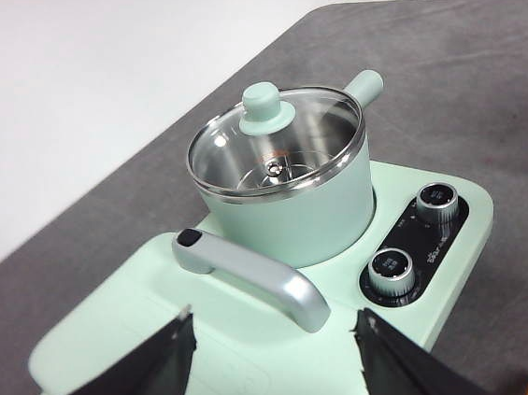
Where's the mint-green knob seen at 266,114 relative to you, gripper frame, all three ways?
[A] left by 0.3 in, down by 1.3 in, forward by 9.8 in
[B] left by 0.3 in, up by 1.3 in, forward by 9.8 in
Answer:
[B]
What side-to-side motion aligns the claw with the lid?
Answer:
Right by 0.2 in
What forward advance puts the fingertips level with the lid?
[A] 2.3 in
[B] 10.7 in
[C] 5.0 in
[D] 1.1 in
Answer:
[B]
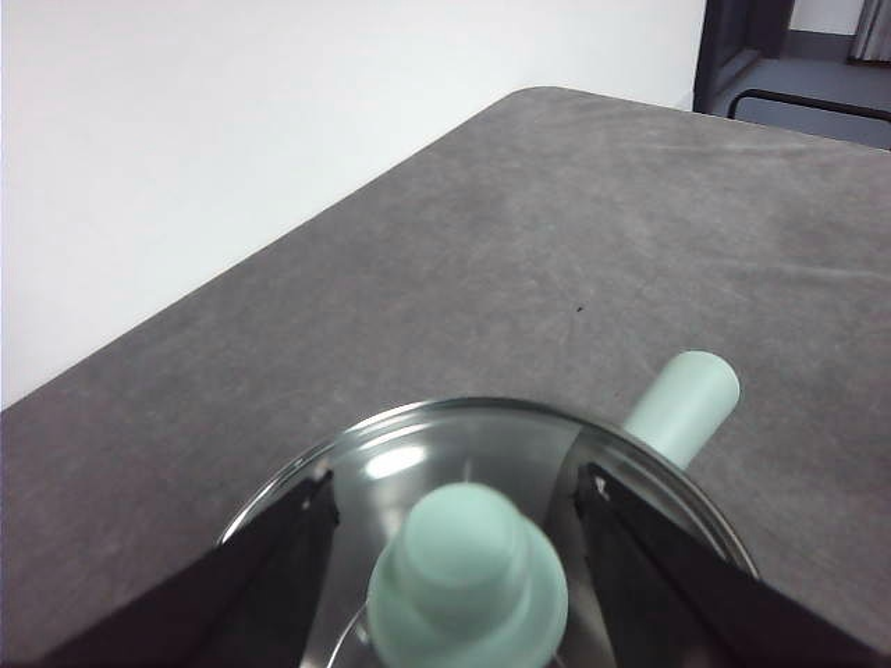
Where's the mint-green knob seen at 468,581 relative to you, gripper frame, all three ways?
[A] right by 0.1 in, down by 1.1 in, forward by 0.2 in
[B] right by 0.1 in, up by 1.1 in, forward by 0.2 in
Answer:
[A]
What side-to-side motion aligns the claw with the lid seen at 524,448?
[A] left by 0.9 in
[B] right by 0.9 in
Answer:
[B]
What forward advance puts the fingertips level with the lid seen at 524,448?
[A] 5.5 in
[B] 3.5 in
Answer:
[B]
